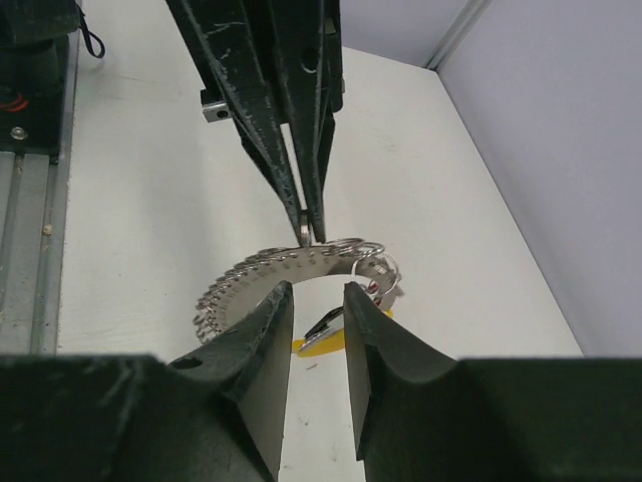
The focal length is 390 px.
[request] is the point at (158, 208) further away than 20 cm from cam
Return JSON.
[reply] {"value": true}
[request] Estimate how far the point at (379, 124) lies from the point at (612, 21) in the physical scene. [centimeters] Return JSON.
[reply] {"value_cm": 38.6}
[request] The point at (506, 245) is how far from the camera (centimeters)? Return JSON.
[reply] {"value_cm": 67.0}
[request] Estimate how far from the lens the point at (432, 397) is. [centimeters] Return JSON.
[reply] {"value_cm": 4.4}
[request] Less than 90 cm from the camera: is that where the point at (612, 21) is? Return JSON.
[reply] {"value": true}
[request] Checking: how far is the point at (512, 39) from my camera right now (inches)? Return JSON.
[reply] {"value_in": 29.9}
